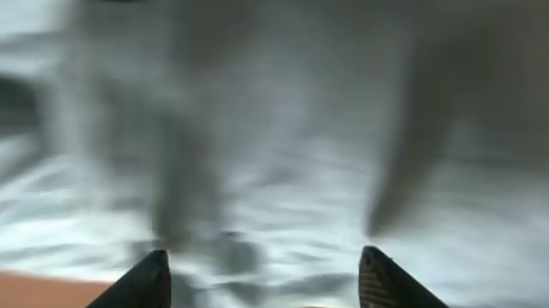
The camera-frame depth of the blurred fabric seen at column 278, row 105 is 5 inches.
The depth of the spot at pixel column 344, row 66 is 4 inches.
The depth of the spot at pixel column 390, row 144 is 5 inches.
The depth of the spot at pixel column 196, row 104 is 5 inches.
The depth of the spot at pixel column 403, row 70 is 4 inches.
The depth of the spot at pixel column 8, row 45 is 4 inches.
